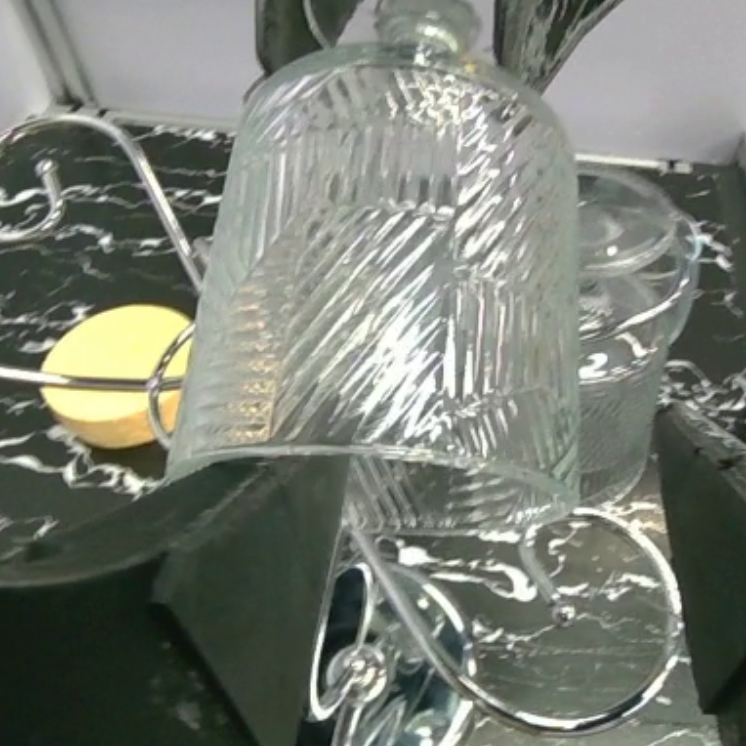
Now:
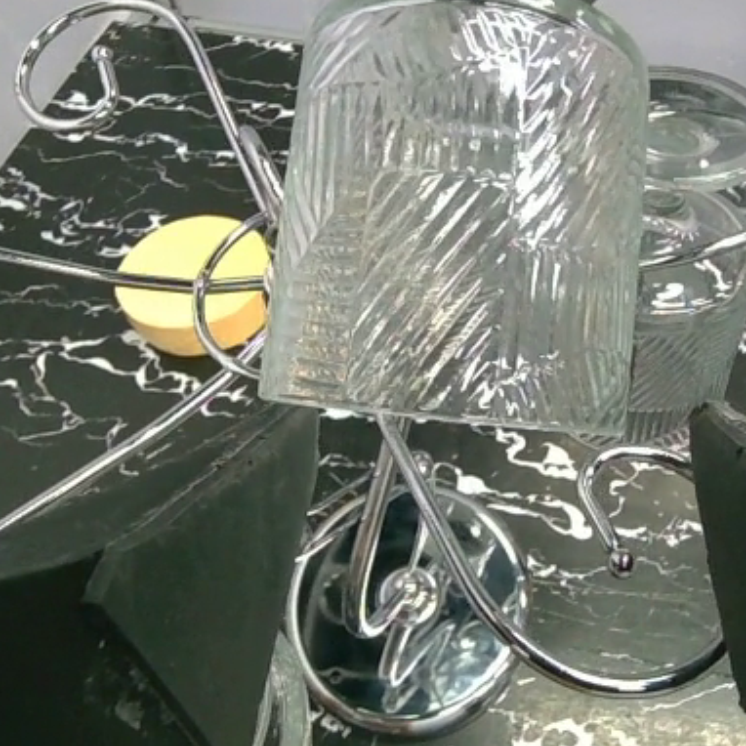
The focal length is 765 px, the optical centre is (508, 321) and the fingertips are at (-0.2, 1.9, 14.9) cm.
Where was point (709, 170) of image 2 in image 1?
[617, 257]
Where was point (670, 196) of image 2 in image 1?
[584, 279]
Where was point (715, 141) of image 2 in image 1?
[621, 229]
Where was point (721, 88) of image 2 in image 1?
[623, 180]
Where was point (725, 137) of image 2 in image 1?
[630, 225]
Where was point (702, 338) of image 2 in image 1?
[623, 402]
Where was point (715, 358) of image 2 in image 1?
[637, 419]
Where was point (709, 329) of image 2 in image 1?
[630, 393]
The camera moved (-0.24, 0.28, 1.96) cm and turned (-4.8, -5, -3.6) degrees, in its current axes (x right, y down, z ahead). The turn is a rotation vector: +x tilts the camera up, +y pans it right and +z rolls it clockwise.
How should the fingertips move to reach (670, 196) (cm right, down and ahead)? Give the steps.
In image 1: (584, 279)
Lens distortion: too large to triangulate
Depth by eye ≈ 20.1 cm
Right of the camera = (x − centre x) × depth ÷ focal length = (670 − 508) × 20.1 ÷ 765 = 4.3 cm
Down from the camera = (y − centre y) × depth ÷ focal length = (196 − 321) × 20.1 ÷ 765 = -3.3 cm
From the fingertips = (right, down, depth) − fingertips = (4.3, -3.3, 20.1) − (-0.2, 1.9, 14.9) = (4.5, -5.2, 5.2) cm
Would the fingertips close on that exact spot? no
